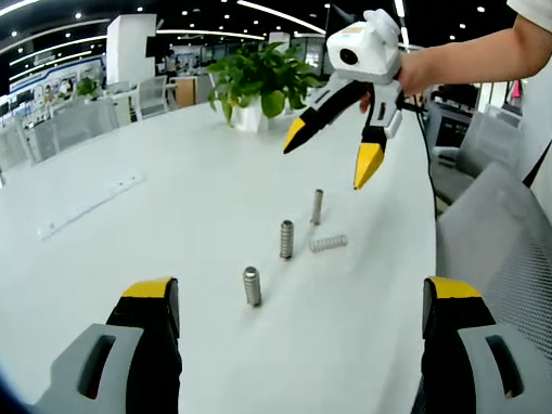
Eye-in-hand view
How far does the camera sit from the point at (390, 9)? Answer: Approximately 121.7 in.
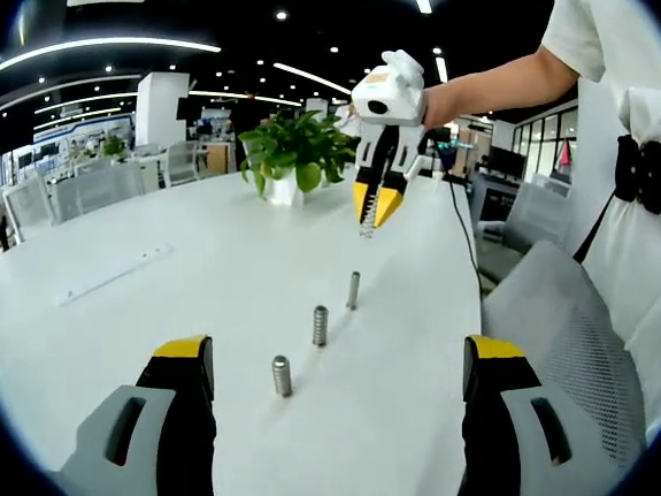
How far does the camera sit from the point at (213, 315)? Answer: Approximately 11.7 in.
